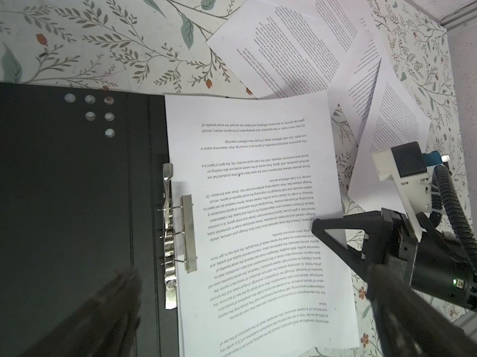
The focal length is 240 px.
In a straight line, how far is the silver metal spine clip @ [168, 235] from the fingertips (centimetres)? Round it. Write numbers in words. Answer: Seventeen centimetres
